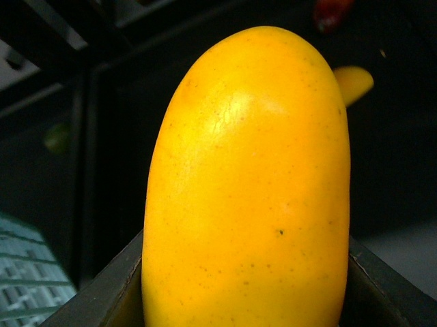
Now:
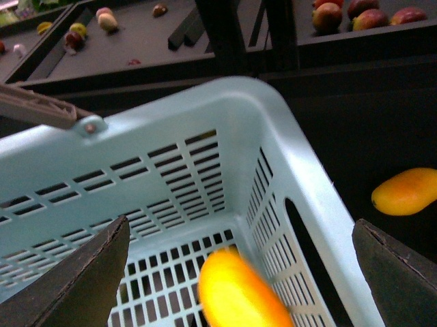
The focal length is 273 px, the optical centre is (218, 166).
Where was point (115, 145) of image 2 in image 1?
out of view
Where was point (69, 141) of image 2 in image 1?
out of view
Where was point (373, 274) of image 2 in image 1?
on the gripper
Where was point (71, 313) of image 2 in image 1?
on the gripper
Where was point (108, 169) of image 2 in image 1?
out of view
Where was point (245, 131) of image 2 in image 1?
out of view
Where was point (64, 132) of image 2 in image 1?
out of view
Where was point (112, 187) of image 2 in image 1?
out of view
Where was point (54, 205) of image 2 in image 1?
out of view
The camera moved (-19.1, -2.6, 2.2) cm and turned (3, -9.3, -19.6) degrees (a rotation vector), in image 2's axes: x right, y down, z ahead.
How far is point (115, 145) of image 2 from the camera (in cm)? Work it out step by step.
Same point in image 1: out of view, so can't triangulate
Depth by eye ≈ 19.1 cm
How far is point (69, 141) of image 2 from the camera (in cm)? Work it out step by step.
Same point in image 1: out of view, so can't triangulate
Depth by eye ≈ 17.8 cm
